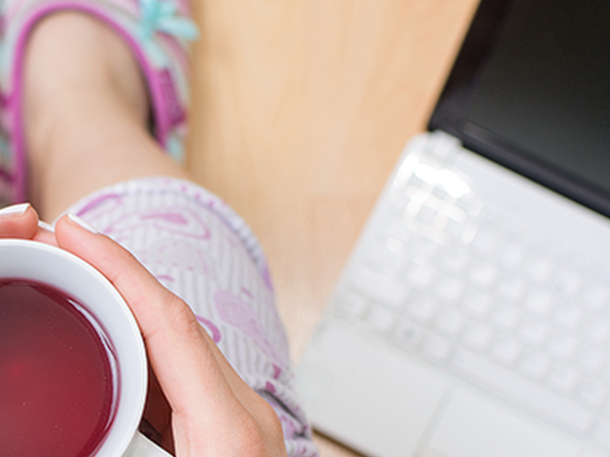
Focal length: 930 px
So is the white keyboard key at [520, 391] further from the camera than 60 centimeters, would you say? No.
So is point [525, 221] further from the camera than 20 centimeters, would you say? Yes.
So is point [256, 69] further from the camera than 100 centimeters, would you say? No.
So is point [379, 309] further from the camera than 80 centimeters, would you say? No.
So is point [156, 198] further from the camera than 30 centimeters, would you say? Yes.
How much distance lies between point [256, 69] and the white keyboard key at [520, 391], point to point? Around 0.238 meters.
